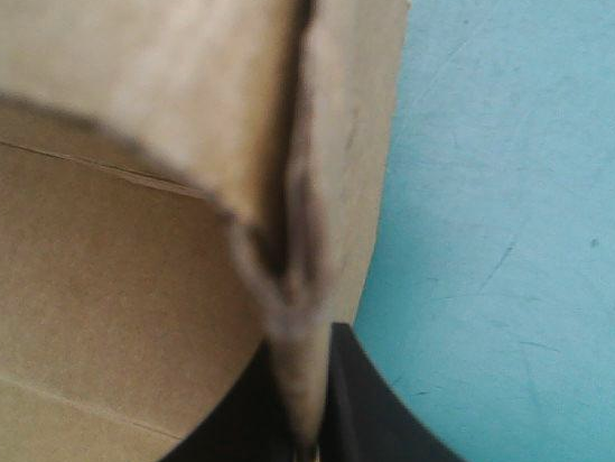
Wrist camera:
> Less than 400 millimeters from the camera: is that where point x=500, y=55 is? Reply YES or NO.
YES
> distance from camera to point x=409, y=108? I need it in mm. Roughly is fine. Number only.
258
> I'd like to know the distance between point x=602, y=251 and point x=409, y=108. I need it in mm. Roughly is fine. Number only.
109
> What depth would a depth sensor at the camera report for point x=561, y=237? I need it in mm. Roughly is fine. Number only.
257
